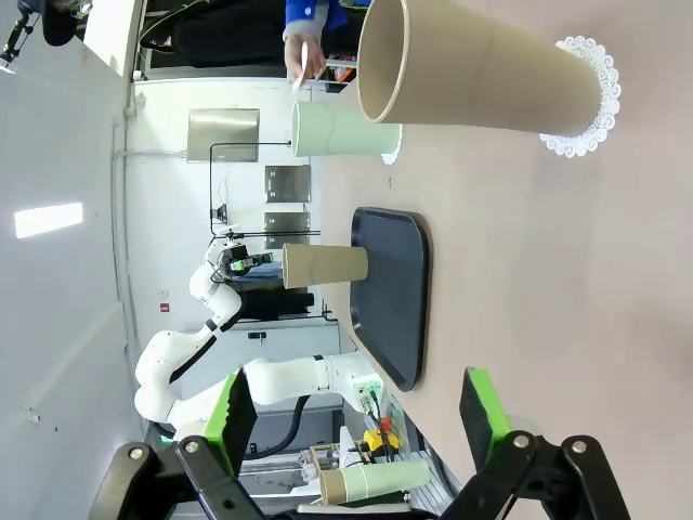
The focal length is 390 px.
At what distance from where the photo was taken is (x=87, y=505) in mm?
2255

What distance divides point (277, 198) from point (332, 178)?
3.376m

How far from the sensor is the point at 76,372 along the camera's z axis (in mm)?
2552

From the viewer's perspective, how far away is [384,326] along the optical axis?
0.670 metres

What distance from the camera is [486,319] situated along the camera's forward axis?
383mm

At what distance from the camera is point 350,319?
0.912 metres

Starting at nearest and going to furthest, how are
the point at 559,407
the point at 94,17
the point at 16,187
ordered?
the point at 559,407, the point at 16,187, the point at 94,17

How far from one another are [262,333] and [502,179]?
14.169 feet

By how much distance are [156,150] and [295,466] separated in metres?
3.621

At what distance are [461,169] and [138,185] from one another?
13.833 feet

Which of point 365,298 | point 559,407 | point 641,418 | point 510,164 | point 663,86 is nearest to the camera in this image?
point 663,86

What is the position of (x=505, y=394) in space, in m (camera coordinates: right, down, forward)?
(0.149, 0.121, 0.351)

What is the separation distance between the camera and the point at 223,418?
10.7cm

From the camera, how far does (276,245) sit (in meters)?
4.338

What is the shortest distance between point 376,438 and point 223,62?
2.283 metres

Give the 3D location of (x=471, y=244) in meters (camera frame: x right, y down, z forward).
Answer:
(0.127, -0.028, 0.406)

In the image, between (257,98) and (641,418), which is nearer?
(641,418)

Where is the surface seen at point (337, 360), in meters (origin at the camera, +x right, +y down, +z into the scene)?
(-0.042, 0.254, 1.092)

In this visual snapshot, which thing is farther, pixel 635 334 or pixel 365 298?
pixel 365 298

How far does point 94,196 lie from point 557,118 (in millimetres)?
3724

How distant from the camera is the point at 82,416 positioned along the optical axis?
2.547m

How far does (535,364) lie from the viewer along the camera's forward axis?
0.309 meters

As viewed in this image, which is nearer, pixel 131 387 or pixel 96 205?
pixel 96 205
